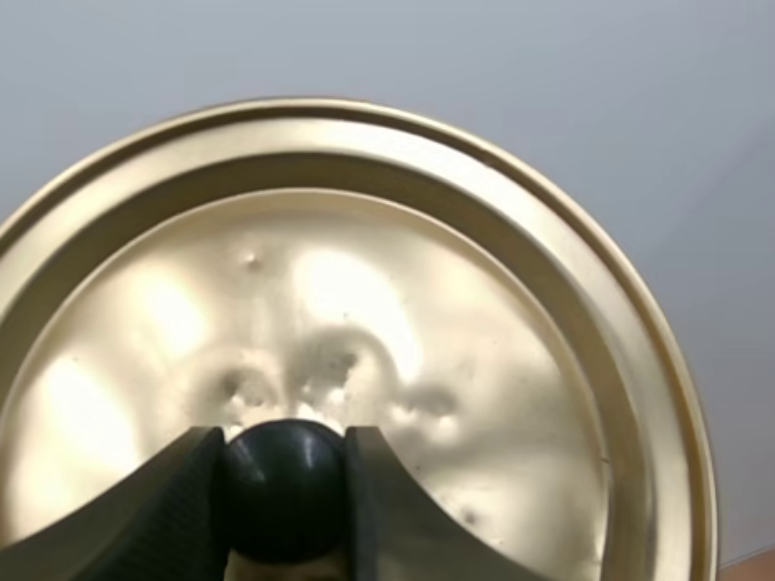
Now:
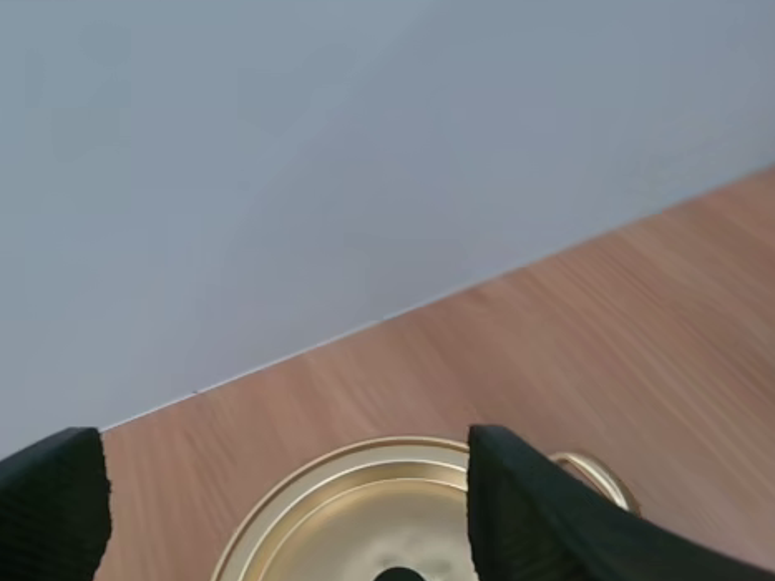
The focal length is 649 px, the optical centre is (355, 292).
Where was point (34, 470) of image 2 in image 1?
on the gripper
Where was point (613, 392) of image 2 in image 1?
out of view
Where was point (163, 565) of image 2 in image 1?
out of view
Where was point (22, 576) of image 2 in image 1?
on the gripper
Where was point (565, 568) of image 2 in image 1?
on the gripper
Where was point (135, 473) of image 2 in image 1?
out of view
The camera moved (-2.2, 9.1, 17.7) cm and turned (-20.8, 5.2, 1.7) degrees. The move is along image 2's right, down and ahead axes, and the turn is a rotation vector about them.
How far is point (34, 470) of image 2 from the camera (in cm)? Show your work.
Match in image 1: it moves with the camera, so can't triangulate
Estimated depth ~ 9.3 cm
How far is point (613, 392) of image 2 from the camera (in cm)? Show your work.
Match in image 1: out of view, so can't triangulate
Estimated depth ~ 42.1 cm
